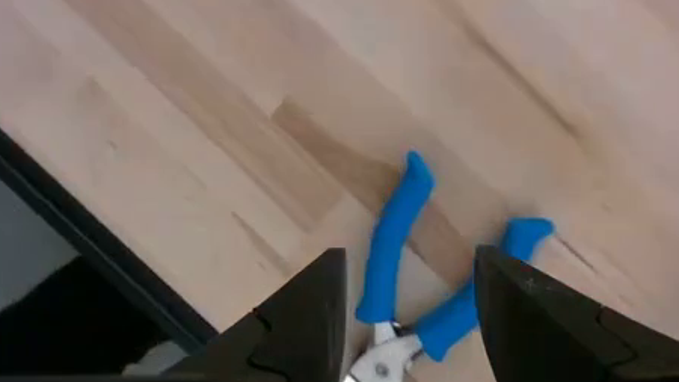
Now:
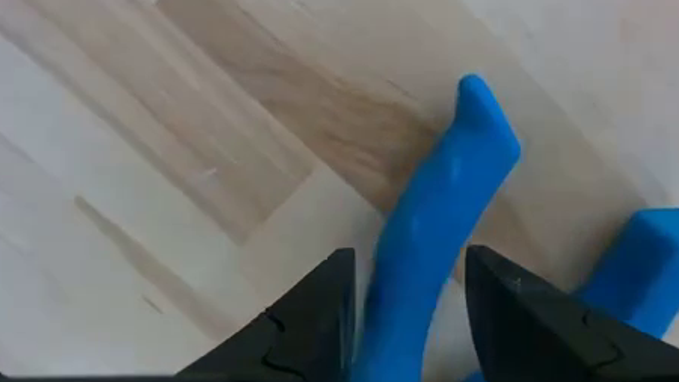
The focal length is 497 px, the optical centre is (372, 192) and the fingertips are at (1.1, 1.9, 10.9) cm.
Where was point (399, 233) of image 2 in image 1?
[382, 229]
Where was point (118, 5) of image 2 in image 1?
[257, 120]
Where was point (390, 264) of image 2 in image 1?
[374, 240]
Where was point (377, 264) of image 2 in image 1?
[372, 244]
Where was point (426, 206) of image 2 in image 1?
[393, 215]
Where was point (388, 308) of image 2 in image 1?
[376, 271]
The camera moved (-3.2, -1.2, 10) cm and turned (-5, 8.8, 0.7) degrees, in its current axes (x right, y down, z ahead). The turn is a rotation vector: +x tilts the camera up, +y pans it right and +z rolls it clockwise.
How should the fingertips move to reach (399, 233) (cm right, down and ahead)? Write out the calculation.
Same point in image 1: (382, 229)
Lens distortion: small
Corrected for the turn = (382, 229) rotated by (5, -8.8, -0.7) degrees = (305, 186)
Parallax in x = 305 − 399 = -94 px
Pixels from centre = 305 − 372 = -67 px
Depth = (focal length × move right − pixels from centre × move ahead) ÷ parallax = (497 × (-3.2) − (-67) × 10) ÷ (-94) = (-1590.4 − (-670)) ÷ (-94) = -920.4 ÷ (-94) = 9.8 cm
Right of the camera = (x − centre x) × depth ÷ focal length = (399 − 372) × 9.8 ÷ 497 = 0.5 cm
Down from the camera = (y − centre y) × depth ÷ focal length = (233 − 192) × 9.8 ÷ 497 = 0.8 cm
From the fingertips = (right, down, depth) − fingertips = (0.5, 0.8, 9.8) − (1.1, 1.9, 10.9) = (-0.6, -1.1, -1.1) cm
Is that point where the fingertips would close? maybe
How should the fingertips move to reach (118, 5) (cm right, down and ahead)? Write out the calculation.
Same point in image 1: (257, 120)
Lens distortion: small
Corrected for the turn = (257, 120) rotated by (5, -8.8, -0.7) degrees = (169, 72)
Parallax in y = 72 − 5 = 67 px
Pixels from centre = 72 − 192 = -120 px
Depth = (focal length × move down − pixels from centre × move ahead) ÷ parallax = (497 × (-1.2) − (-120) × 10) ÷ 67 = (-596.4 − (-1200)) ÷ 67 = 603.6 ÷ 67 = 9.0 cm
Right of the camera = (x − centre x) × depth ÷ focal length = (118 − 372) × 9.0 ÷ 497 = -4.6 cm
Down from the camera = (y − centre y) × depth ÷ focal length = (5 − 192) × 9.0 ÷ 497 = -3.4 cm
From the fingertips = (right, down, depth) − fingertips = (-4.6, -3.4, 9.0) − (1.1, 1.9, 10.9) = (-5.7, -5.3, -1.9) cm
Is that point where the fingertips would close? no
